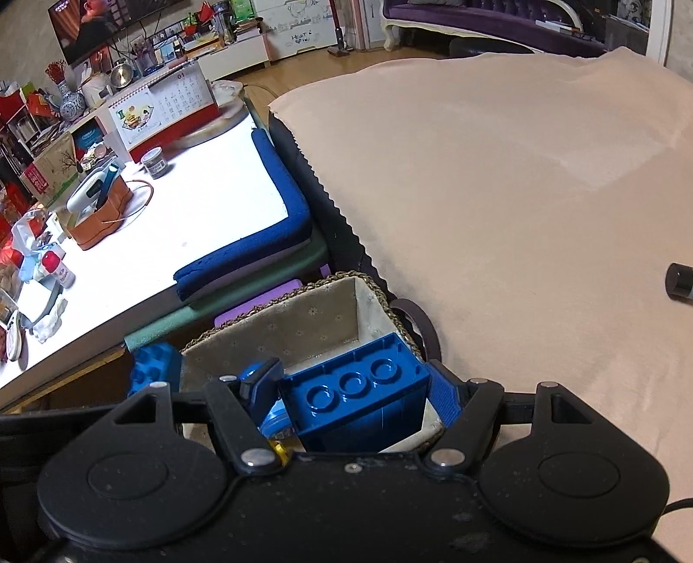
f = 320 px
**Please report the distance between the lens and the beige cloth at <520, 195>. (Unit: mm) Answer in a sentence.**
The beige cloth at <520, 195> sits 275 mm from the camera.

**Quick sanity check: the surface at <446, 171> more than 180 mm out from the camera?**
Yes

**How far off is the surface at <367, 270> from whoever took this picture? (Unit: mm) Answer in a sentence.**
From the look of it, the surface at <367, 270> is 330 mm from the camera.

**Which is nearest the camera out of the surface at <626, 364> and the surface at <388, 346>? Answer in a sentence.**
From the camera's viewpoint, the closer of the surface at <626, 364> and the surface at <388, 346> is the surface at <388, 346>.

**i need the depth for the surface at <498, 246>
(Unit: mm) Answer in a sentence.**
From the viewpoint of this photo, the surface at <498, 246> is 252 mm away.

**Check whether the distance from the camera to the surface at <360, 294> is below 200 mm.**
No

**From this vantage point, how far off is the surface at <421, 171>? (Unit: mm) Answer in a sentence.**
The z-distance from the camera to the surface at <421, 171> is 328 mm.

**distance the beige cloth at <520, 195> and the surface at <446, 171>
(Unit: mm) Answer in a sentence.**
Taking depth into account, the beige cloth at <520, 195> and the surface at <446, 171> are 83 mm apart.

